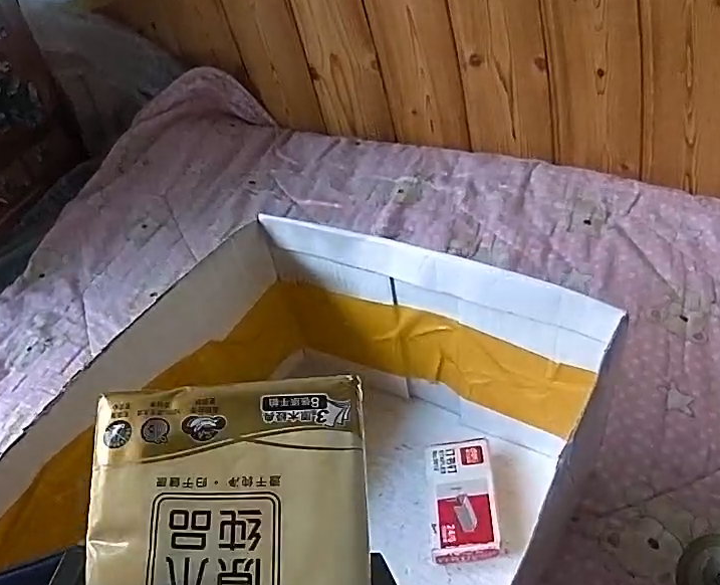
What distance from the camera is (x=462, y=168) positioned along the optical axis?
60.7cm

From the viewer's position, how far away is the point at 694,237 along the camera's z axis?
0.48 m

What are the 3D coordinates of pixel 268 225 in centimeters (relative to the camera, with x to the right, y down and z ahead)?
(-5.3, -4.0, 36.6)

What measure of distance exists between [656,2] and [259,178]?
0.45 metres

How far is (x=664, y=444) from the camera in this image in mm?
343

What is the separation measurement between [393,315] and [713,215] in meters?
0.35

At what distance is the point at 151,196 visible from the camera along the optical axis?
0.69m

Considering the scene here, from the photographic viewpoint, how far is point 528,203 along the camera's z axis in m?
0.55

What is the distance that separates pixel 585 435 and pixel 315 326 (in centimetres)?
19.9

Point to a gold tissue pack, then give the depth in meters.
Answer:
[227,581], 0.087 meters

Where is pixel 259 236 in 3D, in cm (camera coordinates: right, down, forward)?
(-5.9, -3.4, 36.9)

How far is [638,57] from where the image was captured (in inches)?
18.20

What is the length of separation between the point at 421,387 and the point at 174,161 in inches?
18.62

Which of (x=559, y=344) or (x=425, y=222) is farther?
(x=425, y=222)

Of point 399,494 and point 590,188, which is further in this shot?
point 590,188

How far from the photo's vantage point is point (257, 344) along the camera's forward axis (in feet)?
1.26

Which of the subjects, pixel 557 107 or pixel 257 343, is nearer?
pixel 257 343

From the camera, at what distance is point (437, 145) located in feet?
2.12
